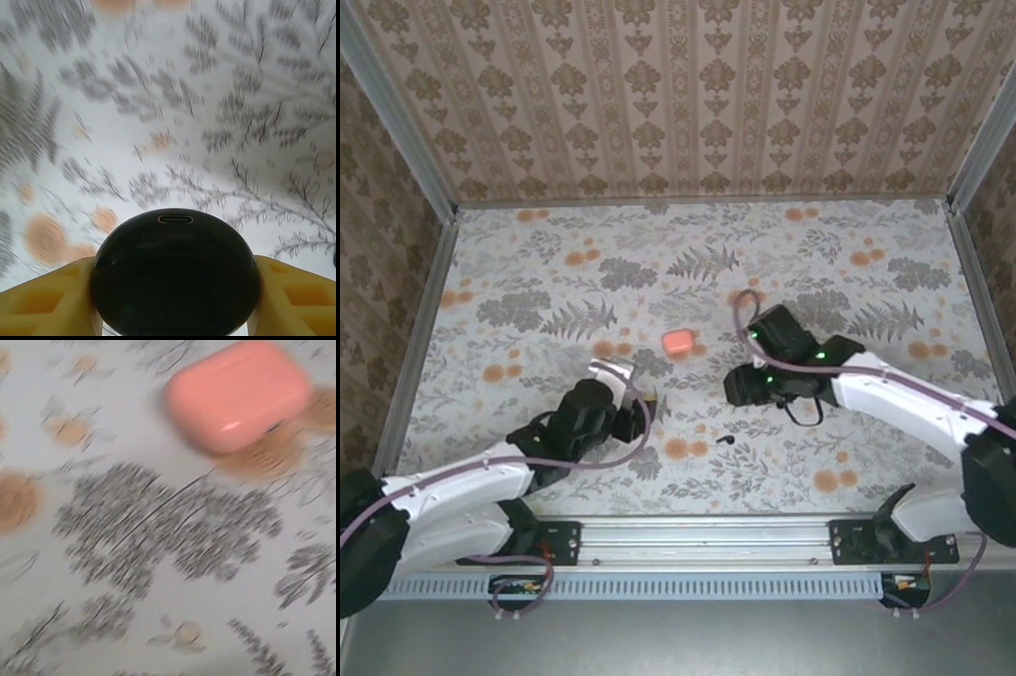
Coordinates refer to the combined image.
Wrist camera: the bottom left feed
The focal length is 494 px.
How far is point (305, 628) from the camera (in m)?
0.18
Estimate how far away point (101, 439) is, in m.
0.21
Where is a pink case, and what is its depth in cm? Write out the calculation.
Position in the image: (238, 393)
Edge pixels: (178, 428), (294, 362)
Size in the image = √((294 - 178)² + (428 - 362)²) = 133 px
Actual size ≈ 5.9 cm
Depth = focal length · actual size / size in the image = 494 · 5.9 / 133 = 21.9 cm
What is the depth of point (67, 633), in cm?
16.8
